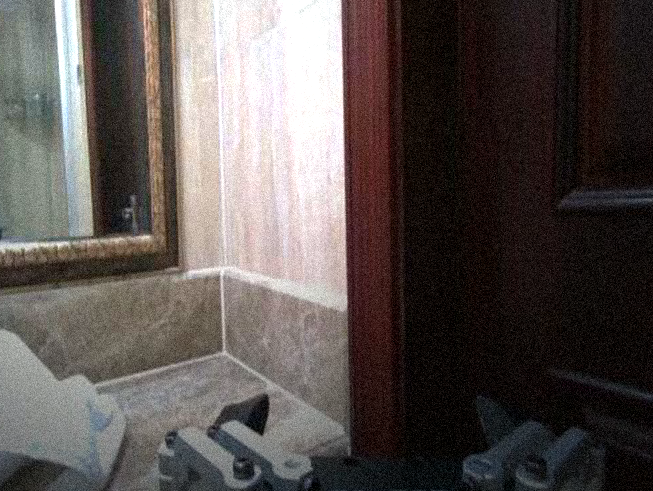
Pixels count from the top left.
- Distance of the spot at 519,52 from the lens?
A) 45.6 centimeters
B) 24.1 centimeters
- A)
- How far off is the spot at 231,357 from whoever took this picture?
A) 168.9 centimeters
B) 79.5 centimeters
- B)
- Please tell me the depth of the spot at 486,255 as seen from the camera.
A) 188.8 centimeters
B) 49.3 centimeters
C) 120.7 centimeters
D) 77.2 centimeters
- B)
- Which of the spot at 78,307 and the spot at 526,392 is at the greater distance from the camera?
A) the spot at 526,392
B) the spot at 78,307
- B)
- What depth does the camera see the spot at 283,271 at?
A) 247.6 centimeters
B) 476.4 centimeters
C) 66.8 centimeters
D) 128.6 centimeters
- C)
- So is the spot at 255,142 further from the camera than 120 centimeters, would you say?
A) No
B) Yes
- A)
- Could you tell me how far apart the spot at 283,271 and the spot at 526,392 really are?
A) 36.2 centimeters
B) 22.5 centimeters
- A)
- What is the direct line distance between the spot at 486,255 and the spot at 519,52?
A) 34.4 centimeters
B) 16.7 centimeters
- B)
